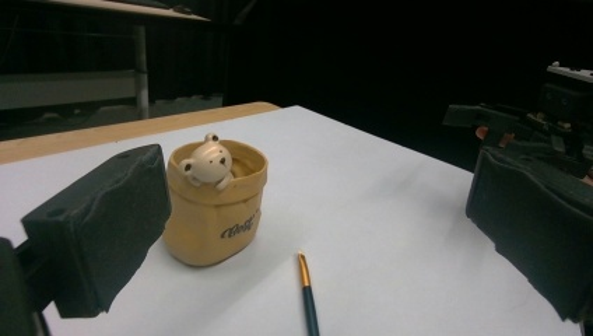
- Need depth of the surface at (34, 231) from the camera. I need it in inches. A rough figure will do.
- approximately 2 in
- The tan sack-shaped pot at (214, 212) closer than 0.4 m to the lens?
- yep
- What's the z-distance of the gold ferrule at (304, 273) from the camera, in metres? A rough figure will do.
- approximately 0.24 m
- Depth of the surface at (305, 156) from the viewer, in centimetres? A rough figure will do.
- approximately 46 cm
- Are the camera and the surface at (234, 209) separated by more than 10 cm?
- yep
